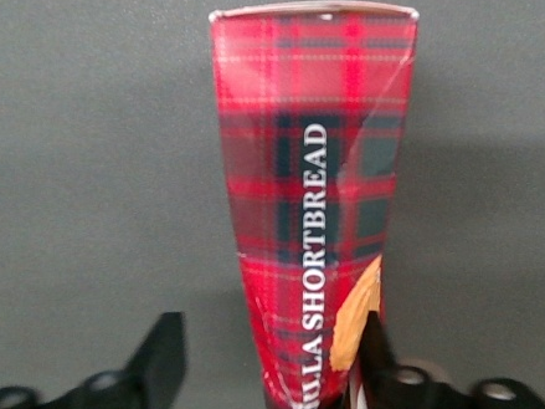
need distance pixel (70, 236) to pixel (309, 325)
[inches] Answer in JSON.
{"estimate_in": 5.7}
In this picture, how far from the camera is pixel (27, 272)? [inches] Answer in JSON.
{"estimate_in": 8.7}
Camera distance of pixel (504, 326)? [inches] Answer in JSON.
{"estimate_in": 8.3}
Pixel (309, 325) further away than pixel (70, 236)? Answer in JSON.
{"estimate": false}
How far away from the viewer does pixel (374, 132) sit? [inches] Answer in JSON.
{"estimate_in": 3.8}
Do you think pixel (143, 399) or pixel (420, 51) is closer to the camera? Answer in JSON.
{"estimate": "pixel (143, 399)"}
Distance of pixel (27, 272) relative to pixel (420, 51)? [inches] Answer in JSON.
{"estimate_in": 7.6}
Length of the straight line joining pixel (504, 326) and pixel (374, 132)? [inches] Answer in JSON.
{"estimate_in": 6.2}
